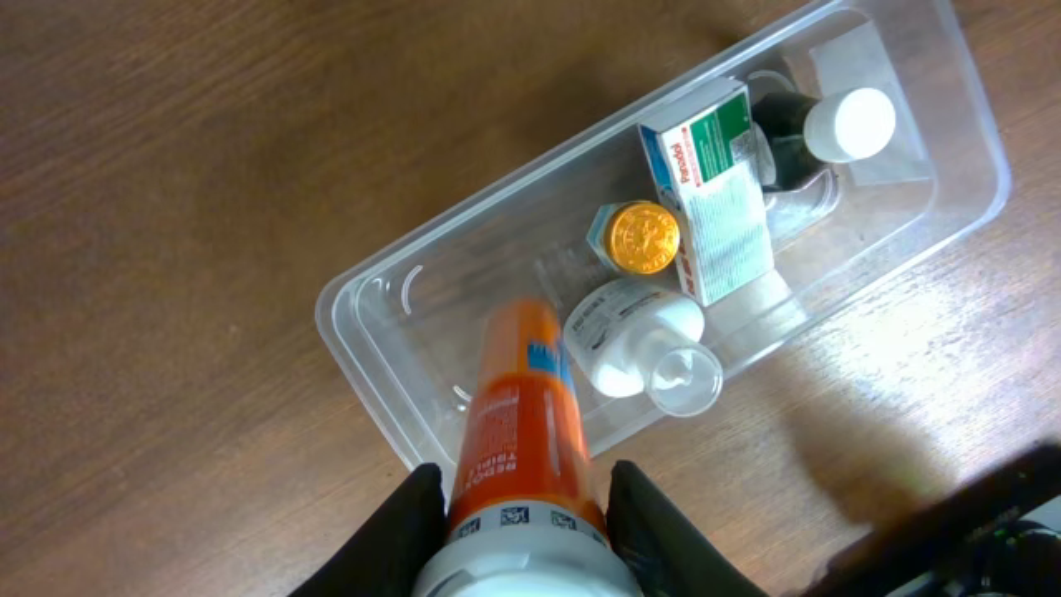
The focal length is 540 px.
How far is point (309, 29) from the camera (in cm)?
31.2
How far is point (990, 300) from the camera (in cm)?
37.6
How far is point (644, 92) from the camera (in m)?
0.334
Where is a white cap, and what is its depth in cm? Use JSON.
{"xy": [849, 126], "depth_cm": 22.9}
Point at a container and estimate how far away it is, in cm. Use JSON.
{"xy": [403, 307], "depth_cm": 33.8}
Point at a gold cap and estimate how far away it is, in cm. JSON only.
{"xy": [642, 237], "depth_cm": 28.7}
